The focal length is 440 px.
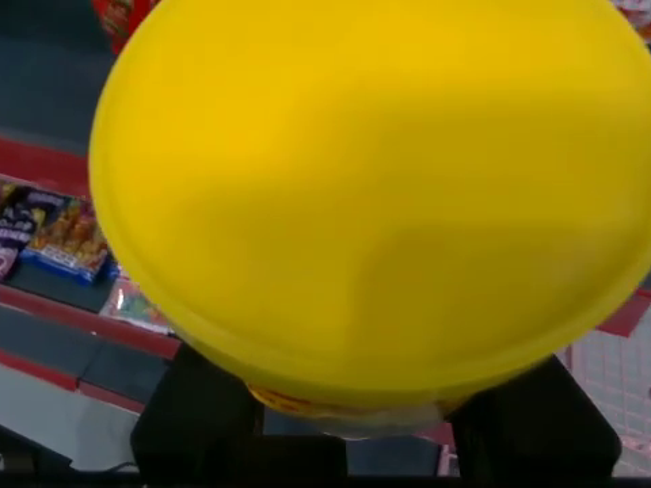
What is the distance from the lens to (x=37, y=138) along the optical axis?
0.389 meters

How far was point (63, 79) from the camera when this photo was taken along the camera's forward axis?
0.451 metres

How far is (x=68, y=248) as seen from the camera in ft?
2.607

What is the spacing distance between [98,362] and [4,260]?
1.397 feet

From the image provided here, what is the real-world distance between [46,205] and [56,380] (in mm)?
514

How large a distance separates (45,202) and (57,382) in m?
0.521

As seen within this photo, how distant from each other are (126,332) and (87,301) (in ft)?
0.308

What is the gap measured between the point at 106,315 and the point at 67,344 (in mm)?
518

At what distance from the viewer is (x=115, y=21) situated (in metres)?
0.427

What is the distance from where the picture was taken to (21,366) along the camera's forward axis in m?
1.140

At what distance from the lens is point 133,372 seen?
1.114m

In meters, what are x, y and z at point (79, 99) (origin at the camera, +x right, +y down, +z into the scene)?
(-0.241, -0.141, 0.428)

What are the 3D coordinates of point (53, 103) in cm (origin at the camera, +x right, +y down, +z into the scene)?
(-26.4, -13.6, 42.4)

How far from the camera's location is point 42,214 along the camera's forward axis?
0.854 meters

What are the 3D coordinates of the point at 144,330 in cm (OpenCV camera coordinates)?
(-30.6, 14.7, 74.3)

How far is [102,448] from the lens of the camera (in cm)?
106.4

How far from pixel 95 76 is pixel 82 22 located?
0.130m

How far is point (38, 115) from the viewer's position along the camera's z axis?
41.1 cm
